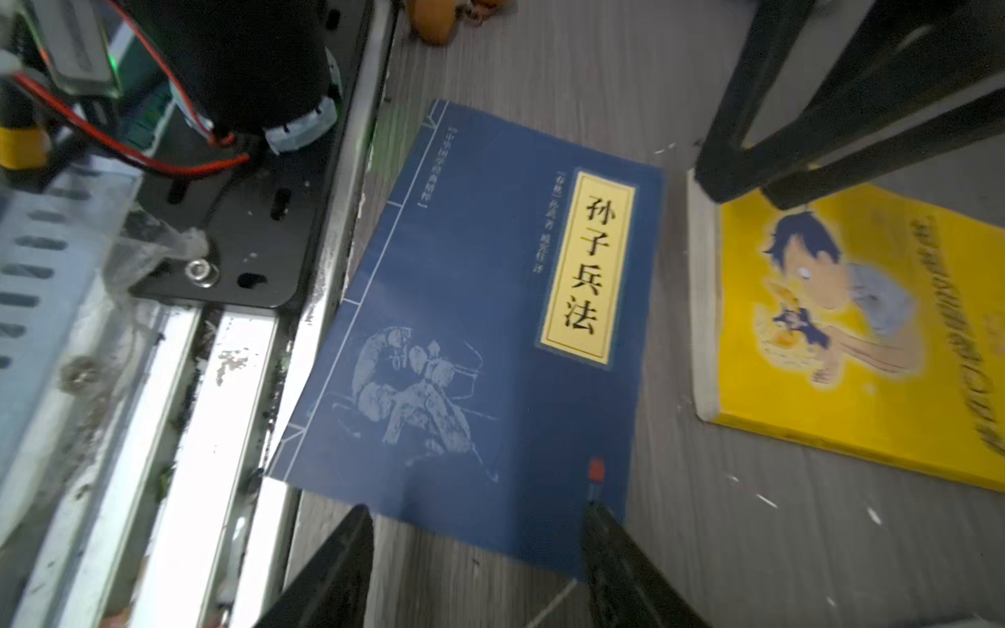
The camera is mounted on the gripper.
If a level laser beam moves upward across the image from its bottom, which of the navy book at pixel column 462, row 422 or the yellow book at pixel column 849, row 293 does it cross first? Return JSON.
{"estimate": "the navy book"}

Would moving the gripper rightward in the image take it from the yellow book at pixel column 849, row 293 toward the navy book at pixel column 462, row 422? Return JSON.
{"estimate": "no"}

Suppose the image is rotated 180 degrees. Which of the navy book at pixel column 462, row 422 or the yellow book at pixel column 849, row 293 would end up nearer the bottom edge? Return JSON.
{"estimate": "the yellow book"}

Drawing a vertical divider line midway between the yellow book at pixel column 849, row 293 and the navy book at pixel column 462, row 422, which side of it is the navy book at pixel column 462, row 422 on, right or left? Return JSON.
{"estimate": "left"}

